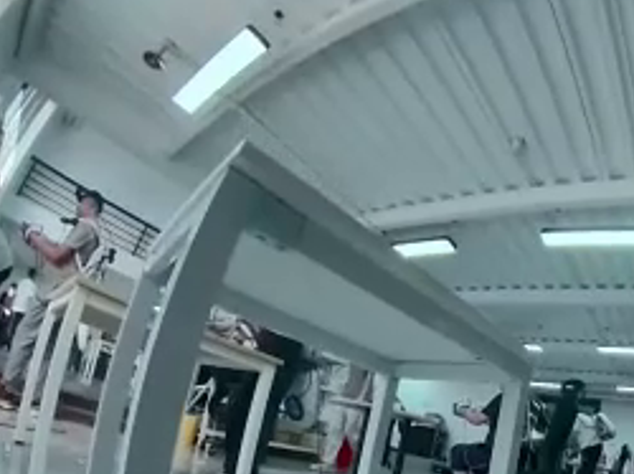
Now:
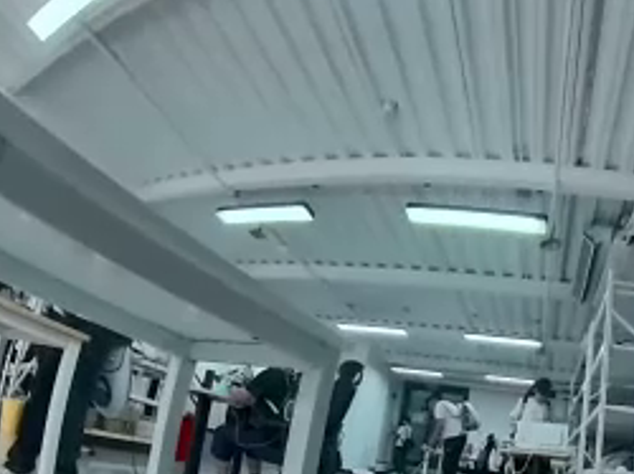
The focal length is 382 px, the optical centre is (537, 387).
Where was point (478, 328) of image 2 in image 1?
[609, 340]
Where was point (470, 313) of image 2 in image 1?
[602, 326]
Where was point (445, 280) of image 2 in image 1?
[577, 296]
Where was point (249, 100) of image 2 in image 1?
[388, 149]
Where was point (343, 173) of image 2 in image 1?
[479, 207]
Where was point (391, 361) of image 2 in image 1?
[530, 375]
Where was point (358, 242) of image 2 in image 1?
[497, 267]
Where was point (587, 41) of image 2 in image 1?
out of view
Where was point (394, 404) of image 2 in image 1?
[533, 416]
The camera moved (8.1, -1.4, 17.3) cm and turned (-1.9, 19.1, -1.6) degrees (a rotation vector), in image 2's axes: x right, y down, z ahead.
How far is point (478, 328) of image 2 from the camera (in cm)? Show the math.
In image 1: (609, 340)
Lens distortion: small
Corrected for the turn = (609, 340) rotated by (1.9, -19.1, 1.6) degrees = (482, 328)
Parallax in x = 482 - 478 = 4 px, too small to triangulate
Estimated depth ~ 472.2 cm
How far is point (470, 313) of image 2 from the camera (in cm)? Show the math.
In image 1: (602, 326)
Lens distortion: small
Corrected for the turn = (602, 326) rotated by (1.9, -19.1, 1.6) degrees = (475, 313)
Parallax in x = 475 - 470 = 5 px, too small to triangulate
Estimated depth ~ 465.1 cm
